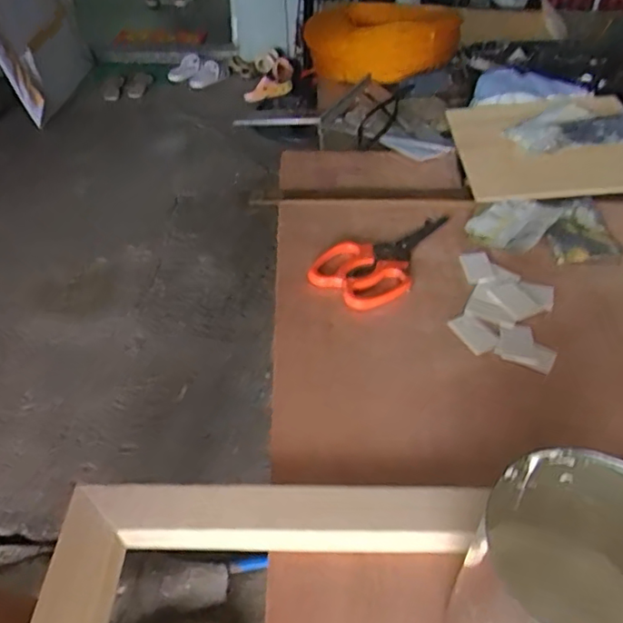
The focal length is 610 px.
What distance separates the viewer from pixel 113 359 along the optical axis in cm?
154.7

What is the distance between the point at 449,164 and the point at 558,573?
1.633 feet

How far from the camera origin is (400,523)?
0.379 meters

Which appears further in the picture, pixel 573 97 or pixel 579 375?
pixel 573 97

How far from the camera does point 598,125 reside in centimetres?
71.2

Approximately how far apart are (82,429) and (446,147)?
103.1cm

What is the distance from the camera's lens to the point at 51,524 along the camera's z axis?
3.920 feet

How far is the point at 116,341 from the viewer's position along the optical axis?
1.600 m

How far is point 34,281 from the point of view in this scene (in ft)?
6.157

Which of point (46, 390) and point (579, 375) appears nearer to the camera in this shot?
point (579, 375)

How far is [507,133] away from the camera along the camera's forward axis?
0.725 metres

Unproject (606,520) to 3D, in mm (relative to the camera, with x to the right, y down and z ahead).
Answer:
(162, 115, 333)

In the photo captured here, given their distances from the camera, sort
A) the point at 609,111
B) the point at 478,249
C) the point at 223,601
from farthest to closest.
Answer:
the point at 223,601 > the point at 609,111 > the point at 478,249

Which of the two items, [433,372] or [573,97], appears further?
[573,97]

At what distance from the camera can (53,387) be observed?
1455 millimetres

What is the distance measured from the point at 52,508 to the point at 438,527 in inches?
42.20

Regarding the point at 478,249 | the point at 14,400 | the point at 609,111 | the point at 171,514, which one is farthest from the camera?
the point at 14,400

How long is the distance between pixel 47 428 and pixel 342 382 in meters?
1.091

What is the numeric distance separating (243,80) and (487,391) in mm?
2535

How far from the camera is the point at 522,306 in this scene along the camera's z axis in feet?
1.798

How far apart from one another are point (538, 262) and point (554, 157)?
6.17 inches

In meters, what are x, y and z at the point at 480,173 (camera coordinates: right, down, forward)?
(0.189, -0.153, 0.675)

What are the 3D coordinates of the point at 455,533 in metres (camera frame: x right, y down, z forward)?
(0.089, 0.137, 0.374)
